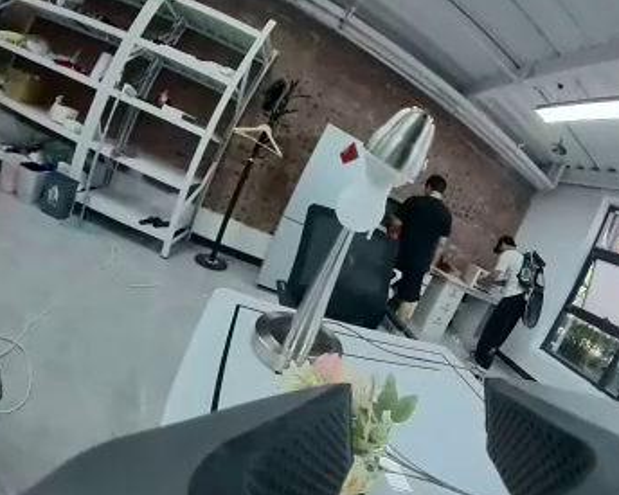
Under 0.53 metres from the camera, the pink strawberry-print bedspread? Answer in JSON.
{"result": null}
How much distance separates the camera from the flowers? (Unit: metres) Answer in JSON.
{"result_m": 0.23}
